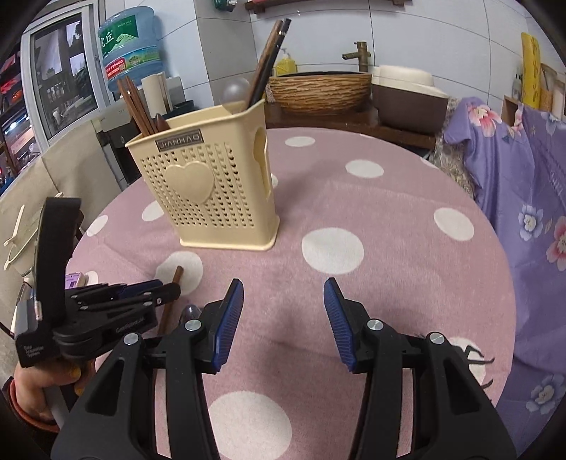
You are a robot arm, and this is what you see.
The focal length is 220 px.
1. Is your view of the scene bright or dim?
The scene is bright and evenly lit.
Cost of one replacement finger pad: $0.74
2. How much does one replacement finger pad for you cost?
$0.74
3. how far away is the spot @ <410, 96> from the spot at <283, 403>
About 63.5 cm.
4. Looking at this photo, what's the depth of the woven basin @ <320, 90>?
About 55.5 cm.
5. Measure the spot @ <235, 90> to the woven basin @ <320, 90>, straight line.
About 48.3 cm.
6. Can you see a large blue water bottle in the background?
Yes, a large blue water bottle is in the background.
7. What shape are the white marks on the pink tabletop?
Round dots
